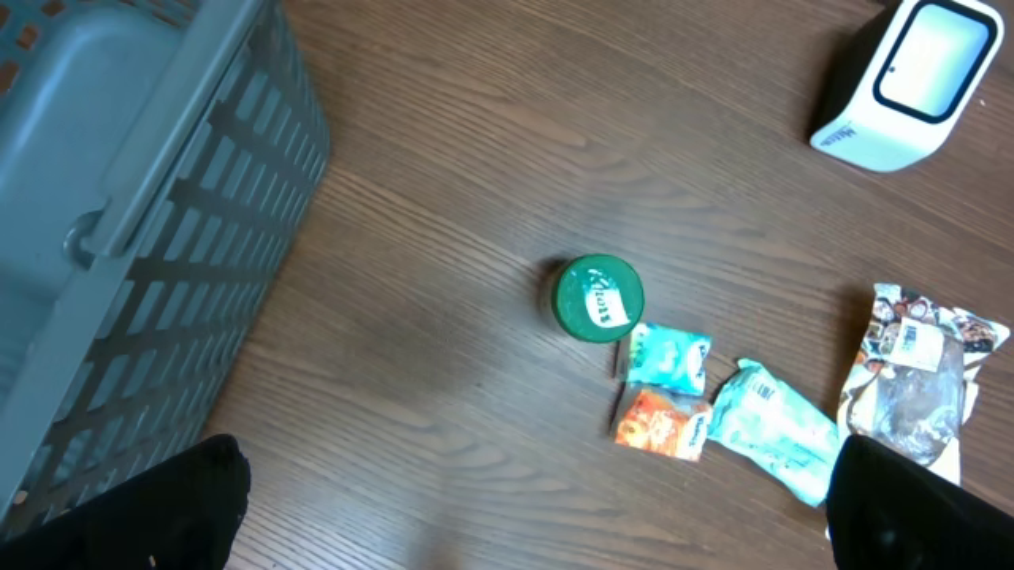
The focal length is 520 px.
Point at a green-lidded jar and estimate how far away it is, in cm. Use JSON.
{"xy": [593, 298], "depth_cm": 36.9}
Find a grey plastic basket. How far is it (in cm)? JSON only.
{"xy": [163, 129], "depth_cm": 16.4}
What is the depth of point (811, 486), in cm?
44.0
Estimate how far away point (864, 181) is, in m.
0.483
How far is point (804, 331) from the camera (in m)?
0.473
